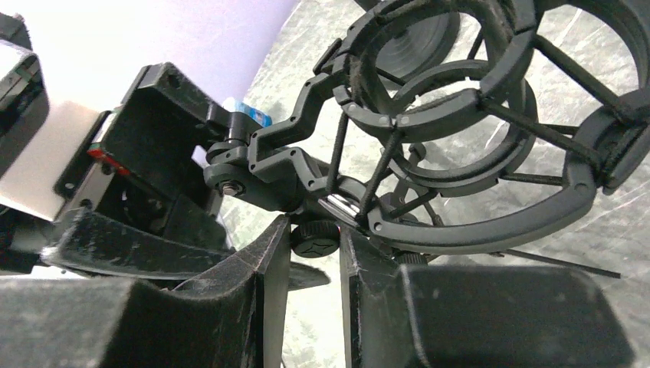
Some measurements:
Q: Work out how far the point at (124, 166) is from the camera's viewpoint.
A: Estimated at 0.155 m.
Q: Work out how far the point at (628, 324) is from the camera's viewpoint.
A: Estimated at 0.174 m.
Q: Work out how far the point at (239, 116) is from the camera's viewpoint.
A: Estimated at 0.196 m.
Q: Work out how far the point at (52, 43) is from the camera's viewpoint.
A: Estimated at 0.507 m.
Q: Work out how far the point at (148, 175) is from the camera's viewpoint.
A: Estimated at 0.165 m.
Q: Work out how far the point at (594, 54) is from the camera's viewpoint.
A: Estimated at 0.225 m.
